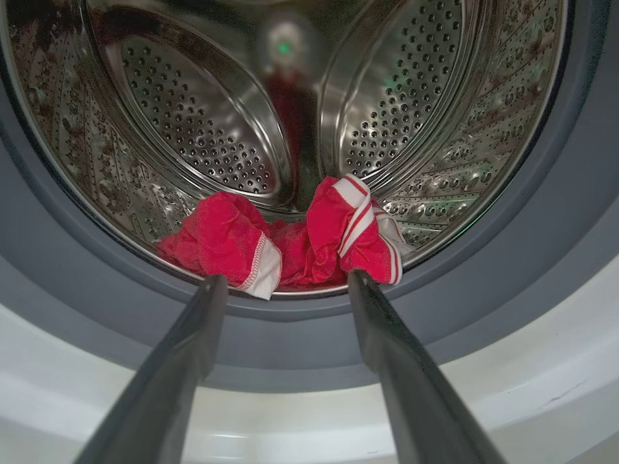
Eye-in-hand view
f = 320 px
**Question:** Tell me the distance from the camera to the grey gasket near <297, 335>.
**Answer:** 8.9 inches.

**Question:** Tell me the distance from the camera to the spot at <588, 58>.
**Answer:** 6.0 inches.

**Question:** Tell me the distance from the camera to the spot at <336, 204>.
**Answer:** 10.5 inches.

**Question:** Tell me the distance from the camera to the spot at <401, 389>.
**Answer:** 2.6 inches.

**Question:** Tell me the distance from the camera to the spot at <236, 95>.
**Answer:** 17.1 inches.

